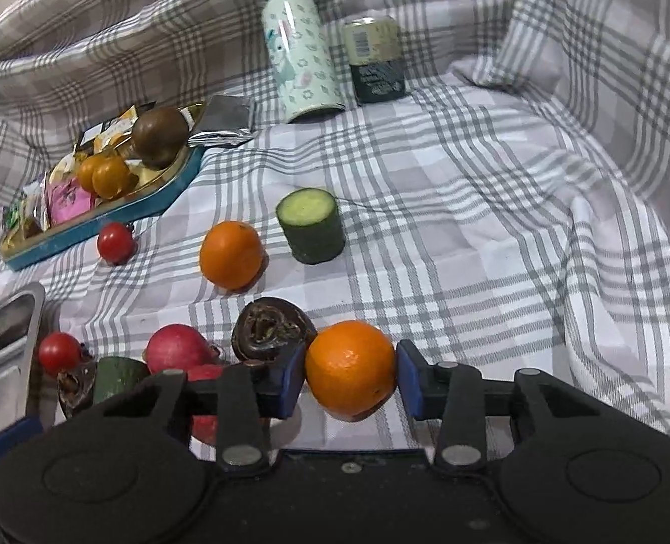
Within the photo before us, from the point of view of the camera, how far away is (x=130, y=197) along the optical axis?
0.297 metres

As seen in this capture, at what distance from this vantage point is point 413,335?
181mm

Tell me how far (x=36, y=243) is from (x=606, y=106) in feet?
1.811

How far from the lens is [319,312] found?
0.202 meters

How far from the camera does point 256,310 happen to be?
0.613 ft

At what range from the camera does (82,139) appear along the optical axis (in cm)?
42.8

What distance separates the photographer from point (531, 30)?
264mm

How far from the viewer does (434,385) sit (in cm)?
9.6

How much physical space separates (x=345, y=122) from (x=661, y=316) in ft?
1.015

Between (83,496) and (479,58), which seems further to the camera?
(479,58)

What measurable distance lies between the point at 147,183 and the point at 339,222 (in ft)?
0.627

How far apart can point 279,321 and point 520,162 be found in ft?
0.676

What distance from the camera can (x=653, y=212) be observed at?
0.529 feet

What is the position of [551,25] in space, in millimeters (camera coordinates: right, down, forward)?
(200, -229, 248)

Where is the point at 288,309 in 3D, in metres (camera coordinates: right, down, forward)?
(-0.023, 0.019, 0.186)

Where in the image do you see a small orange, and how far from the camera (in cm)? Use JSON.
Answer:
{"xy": [351, 369], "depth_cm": 12.5}

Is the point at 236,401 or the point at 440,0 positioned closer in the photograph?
the point at 236,401
